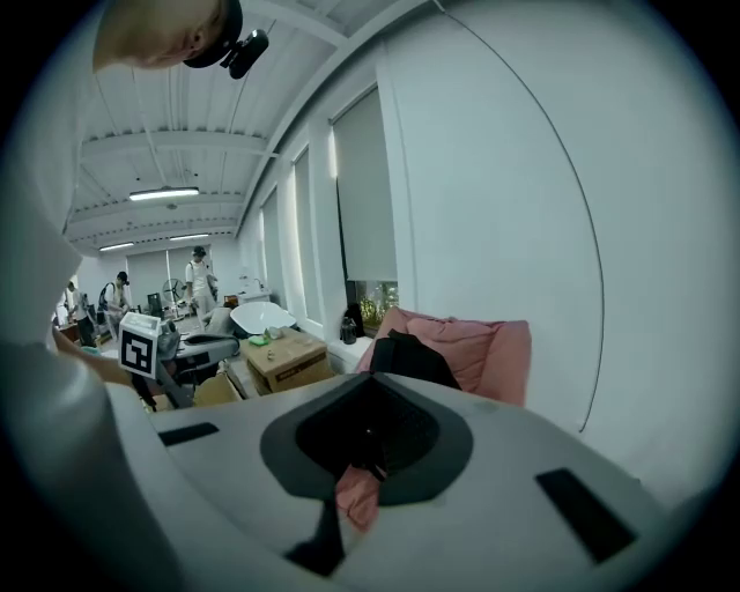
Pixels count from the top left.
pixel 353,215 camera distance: 1.4m.
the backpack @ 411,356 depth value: 0.5m.
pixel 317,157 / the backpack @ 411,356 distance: 1.7m.
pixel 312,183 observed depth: 1.3m.
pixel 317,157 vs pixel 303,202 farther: Pixel 303,202.
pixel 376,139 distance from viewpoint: 1.1m.
